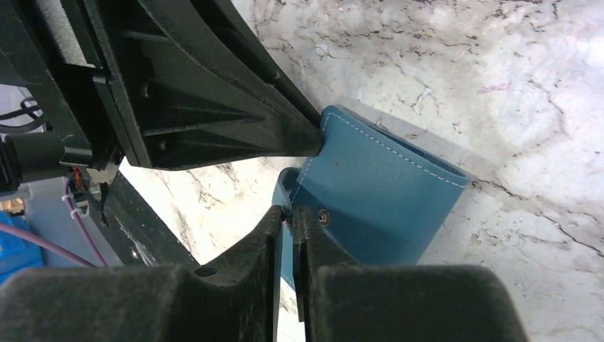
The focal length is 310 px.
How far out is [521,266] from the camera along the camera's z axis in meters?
0.125

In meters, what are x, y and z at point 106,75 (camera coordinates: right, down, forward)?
(-0.065, -0.032, 0.100)

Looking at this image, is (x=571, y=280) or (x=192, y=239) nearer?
(x=571, y=280)

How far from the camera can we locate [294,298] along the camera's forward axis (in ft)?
0.702

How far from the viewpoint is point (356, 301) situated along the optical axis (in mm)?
32

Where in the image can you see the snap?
(324, 216)

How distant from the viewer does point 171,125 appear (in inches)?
4.91

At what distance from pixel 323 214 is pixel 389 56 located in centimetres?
8.0

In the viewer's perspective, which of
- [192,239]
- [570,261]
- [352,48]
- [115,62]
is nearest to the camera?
[115,62]

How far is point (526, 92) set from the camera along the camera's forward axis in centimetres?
11.2

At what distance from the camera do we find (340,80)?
0.157 meters

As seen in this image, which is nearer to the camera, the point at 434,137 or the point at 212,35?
the point at 212,35

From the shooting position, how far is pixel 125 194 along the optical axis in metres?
0.354

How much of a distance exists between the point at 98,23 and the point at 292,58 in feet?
0.338

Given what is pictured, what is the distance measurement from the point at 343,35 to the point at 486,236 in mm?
113

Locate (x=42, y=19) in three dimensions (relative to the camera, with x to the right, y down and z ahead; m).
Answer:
(-0.073, -0.043, 0.085)

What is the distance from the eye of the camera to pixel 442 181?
121 millimetres

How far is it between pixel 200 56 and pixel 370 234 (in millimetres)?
102
